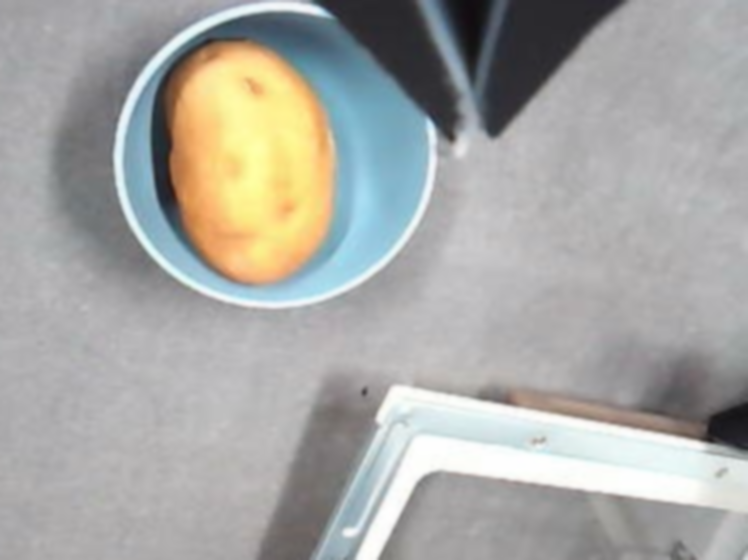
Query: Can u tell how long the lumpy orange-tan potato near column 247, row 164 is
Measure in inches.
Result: 3.7 inches
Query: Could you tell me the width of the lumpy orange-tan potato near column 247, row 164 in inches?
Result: 2.5 inches
